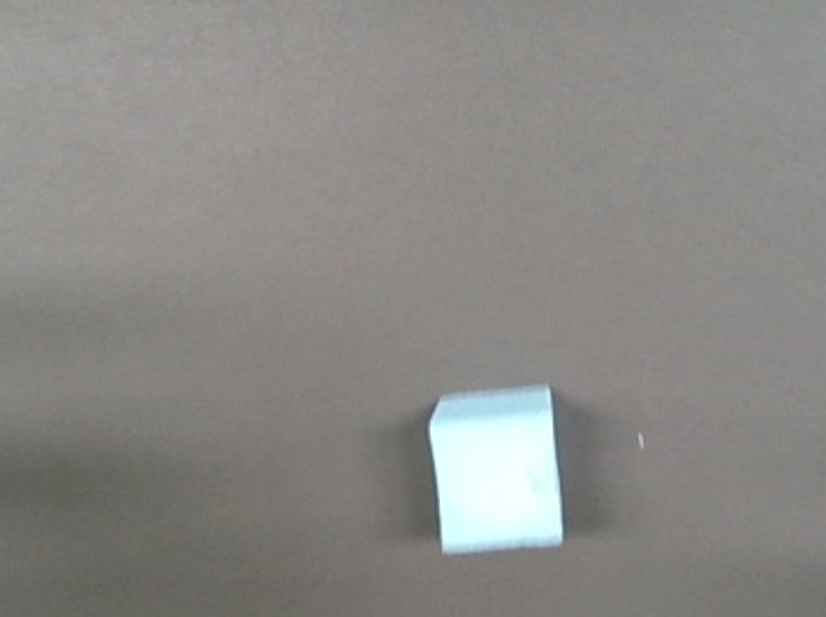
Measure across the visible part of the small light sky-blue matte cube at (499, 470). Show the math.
Real size ≈ 5.6 cm
Opposite edges: (436, 476), (556, 465)
Size in pixels = √((556 - 436)² + (476 - 465)²) = 121 px
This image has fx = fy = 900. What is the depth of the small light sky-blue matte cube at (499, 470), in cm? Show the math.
Distance from the camera = focal length × real size / size in pixels = 900 × 5.6 / 121 = 41.7 cm
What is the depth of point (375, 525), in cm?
49.2
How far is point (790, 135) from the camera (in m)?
0.427
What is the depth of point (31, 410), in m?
0.499
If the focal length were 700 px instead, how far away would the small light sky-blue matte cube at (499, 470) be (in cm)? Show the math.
Distance from the camera = focal length × real size / size in pixels = 700 × 5.6 / 121 = 32.4 cm
